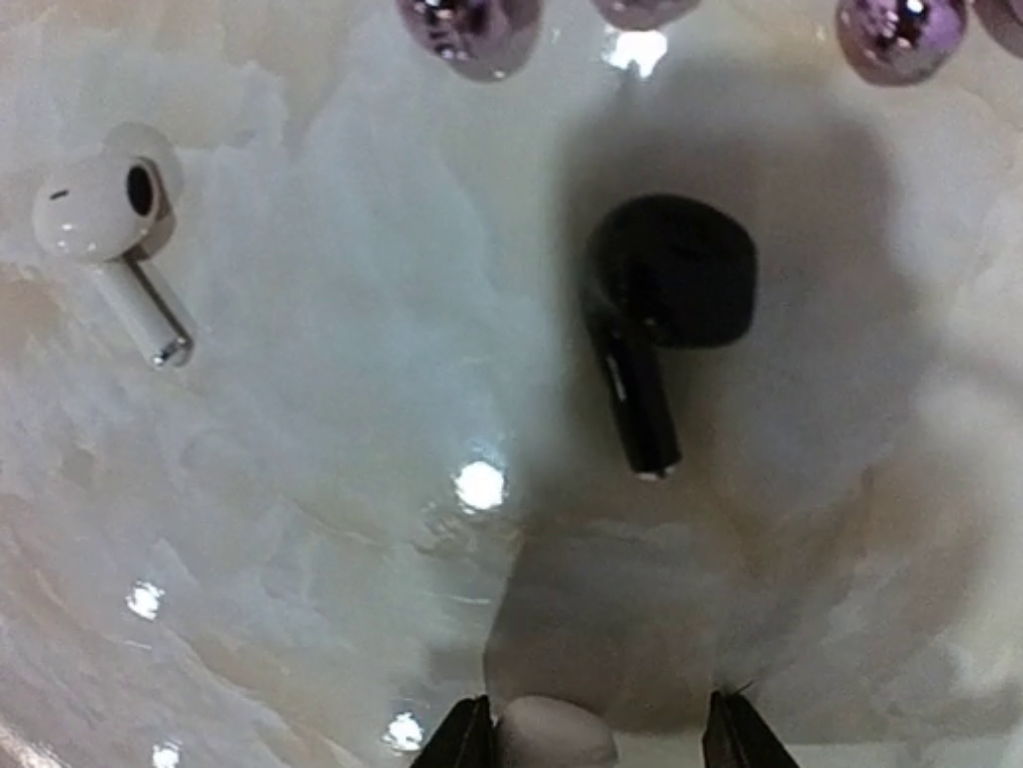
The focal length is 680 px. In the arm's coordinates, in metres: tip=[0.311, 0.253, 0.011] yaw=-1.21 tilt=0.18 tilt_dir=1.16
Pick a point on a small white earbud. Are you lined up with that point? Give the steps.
Small white earbud: at (556, 747)
Where the gripper would land: (600, 728)
Gap right in the picture ≈ -0.006 m
Gap up in the picture ≈ 0.000 m
Picture right, in the arm's axes = (cos(yaw), sin(yaw)) = (cos(-1.21), sin(-1.21)) = (0.353, -0.936)
Picture up, in the arm's axes = (-sin(yaw), cos(yaw)) = (0.936, 0.353)
Move = gap right × picture right + gap up × picture up = -0.006 × (0.353, -0.936) + 0.000 × (0.936, 0.353) = (-0.002, 0.006) m
Goal = tip + move = (0.311, 0.253) + (-0.002, 0.006) = (0.309, 0.259) m
Length of the move = √((-0.002)² + 0.006²) = 0.006 m
Lined up (within 0.02 m)? 0.006 < 0.02, so yes
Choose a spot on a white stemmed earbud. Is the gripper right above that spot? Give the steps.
White stemmed earbud: at (110, 223)
Where the gripper would land: (600, 728)
Gap right in the picture ≈ -0.061 m
Gap up in the picture ≈ 0.077 m
Picture right, in the arm's axes = (cos(yaw), sin(yaw)) = (cos(-1.21), sin(-1.21)) = (0.353, -0.936)
Picture up, in the arm's axes = (-sin(yaw), cos(yaw)) = (0.936, 0.353)
Move = gap right × picture right + gap up × picture up = -0.061 × (0.353, -0.936) + 0.077 × (0.936, 0.353) = (0.051, 0.084) m
Goal = tip + move = (0.311, 0.253) + (0.051, 0.084) = (0.362, 0.337) m
Length of the move = √(0.051² + 0.084²) = 0.098 m
Lined up (within 0.02 m)? 0.098 ≥ 0.02, so no
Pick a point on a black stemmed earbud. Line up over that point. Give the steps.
Black stemmed earbud: at (661, 303)
Where the gripper would land: (600, 728)
Gap right in the picture ≈ 0.008 m
Gap up in the picture ≈ 0.066 m
Picture right, in the arm's axes = (cos(yaw), sin(yaw)) = (cos(-1.21), sin(-1.21)) = (0.353, -0.936)
Picture up, in the arm's axes = (-sin(yaw), cos(yaw)) = (0.936, 0.353)
Move = gap right × picture right + gap up × picture up = 0.008 × (0.353, -0.936) + 0.066 × (0.936, 0.353) = (0.065, 0.016) m
Goal = tip + move = (0.311, 0.253) + (0.065, 0.016) = (0.376, 0.269) m
Length of the move = √(0.065² + 0.016²) = 0.067 m
Lined up already (within 0.02 m)? 0.067 ≥ 0.02, so no
